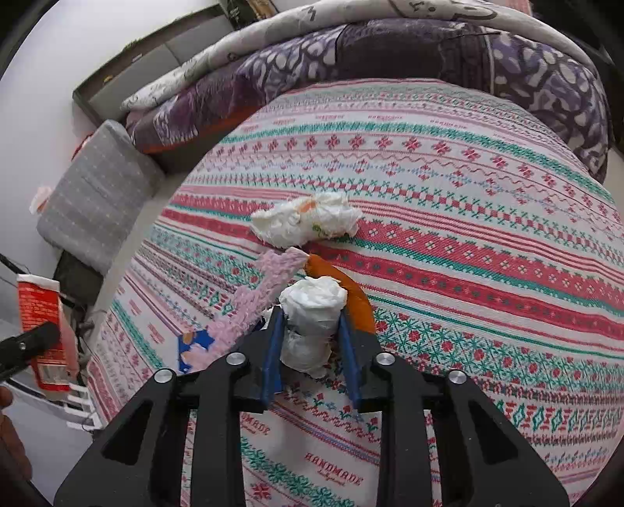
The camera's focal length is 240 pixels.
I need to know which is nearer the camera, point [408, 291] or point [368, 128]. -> point [408, 291]
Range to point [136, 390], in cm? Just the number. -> 18.3
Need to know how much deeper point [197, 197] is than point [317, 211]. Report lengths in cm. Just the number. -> 13.0
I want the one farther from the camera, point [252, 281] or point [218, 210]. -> point [218, 210]
